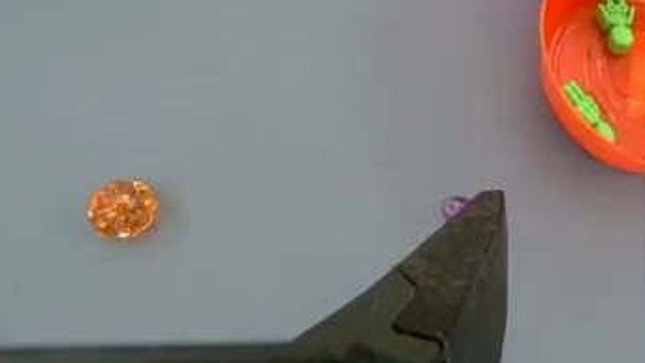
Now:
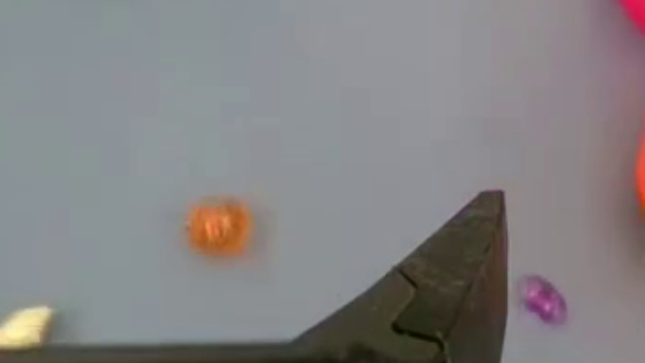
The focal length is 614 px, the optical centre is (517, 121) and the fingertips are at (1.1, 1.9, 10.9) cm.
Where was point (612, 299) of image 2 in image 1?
[532, 203]
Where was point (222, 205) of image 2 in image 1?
[123, 188]
